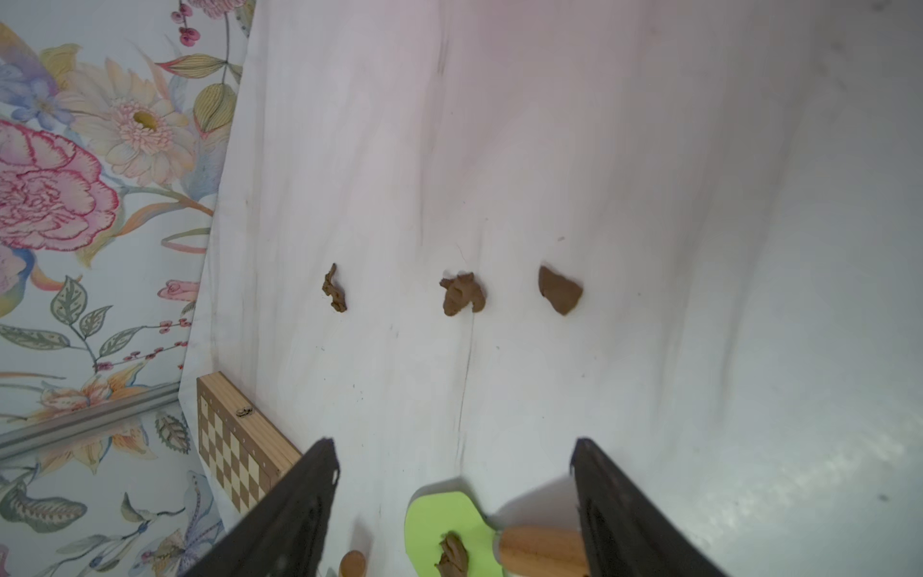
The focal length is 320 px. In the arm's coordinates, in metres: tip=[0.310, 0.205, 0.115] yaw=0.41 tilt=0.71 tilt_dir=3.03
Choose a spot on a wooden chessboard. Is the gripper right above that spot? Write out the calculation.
Wooden chessboard: at (234, 450)
Spot straight below the gripper: (567, 355)
Gap right in the picture: about -0.393 m
Gap up in the picture: about -0.194 m
Picture right, in the arm's axes = (cos(yaw), sin(yaw)) = (cos(0.41), sin(0.41)) = (0.917, 0.399)
Picture up, in the arm's axes = (-sin(yaw), cos(yaw)) = (-0.399, 0.917)
Move = gap right * picture right + gap up * picture up = -0.393 * (0.917, 0.399) + (-0.194) * (-0.399, 0.917) = (-0.283, -0.335) m
Goal = tip + move = (0.310, 0.205) + (-0.283, -0.335) = (0.027, -0.130) m
Length of the move = sqrt((-0.283)^2 + (-0.335)^2) = 0.439 m
Lined up (within 0.02 m)? 0.439 >= 0.02, so no
